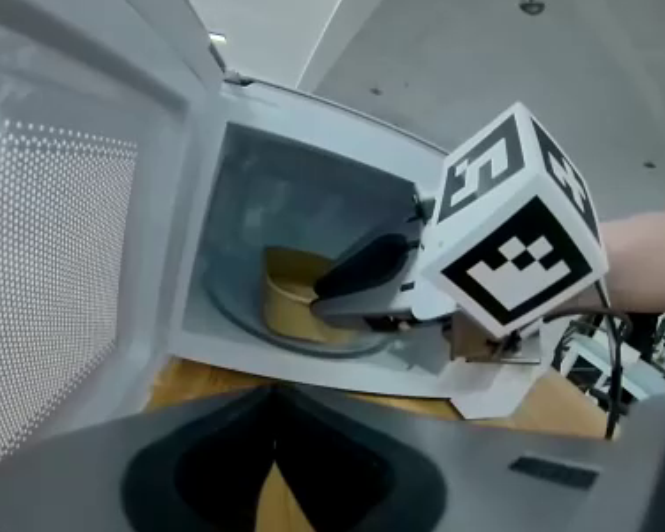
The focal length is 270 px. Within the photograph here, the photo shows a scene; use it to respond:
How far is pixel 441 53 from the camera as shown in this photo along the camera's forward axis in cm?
270.3

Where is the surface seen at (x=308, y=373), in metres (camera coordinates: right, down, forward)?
(-0.020, 0.101, 0.242)

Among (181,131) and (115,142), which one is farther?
(181,131)

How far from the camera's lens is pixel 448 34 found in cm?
234.7

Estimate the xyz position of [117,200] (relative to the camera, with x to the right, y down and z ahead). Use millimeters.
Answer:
(-88, -27, 85)

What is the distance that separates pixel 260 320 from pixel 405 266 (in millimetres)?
143

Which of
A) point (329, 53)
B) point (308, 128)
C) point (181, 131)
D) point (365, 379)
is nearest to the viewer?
point (181, 131)

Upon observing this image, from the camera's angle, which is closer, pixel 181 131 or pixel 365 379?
pixel 181 131

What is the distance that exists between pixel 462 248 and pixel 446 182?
0.171 ft

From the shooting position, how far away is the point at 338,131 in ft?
0.577

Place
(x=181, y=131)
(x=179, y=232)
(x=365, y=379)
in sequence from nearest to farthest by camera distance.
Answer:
1. (x=181, y=131)
2. (x=179, y=232)
3. (x=365, y=379)

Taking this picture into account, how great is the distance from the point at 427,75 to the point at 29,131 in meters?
4.289

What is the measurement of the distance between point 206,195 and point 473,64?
3.954m

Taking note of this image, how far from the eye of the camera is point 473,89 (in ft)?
10.582

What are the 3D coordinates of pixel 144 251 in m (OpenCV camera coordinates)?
(-0.098, -0.007, 0.116)

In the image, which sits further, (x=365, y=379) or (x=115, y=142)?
(x=365, y=379)

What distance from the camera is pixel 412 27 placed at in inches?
93.14

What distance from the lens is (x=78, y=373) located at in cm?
8.2

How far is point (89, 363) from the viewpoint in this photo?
9.1cm

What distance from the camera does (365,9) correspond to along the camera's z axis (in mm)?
1231

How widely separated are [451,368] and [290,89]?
0.319 meters

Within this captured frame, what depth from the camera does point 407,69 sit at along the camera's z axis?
3.173 m

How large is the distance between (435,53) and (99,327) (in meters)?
3.961
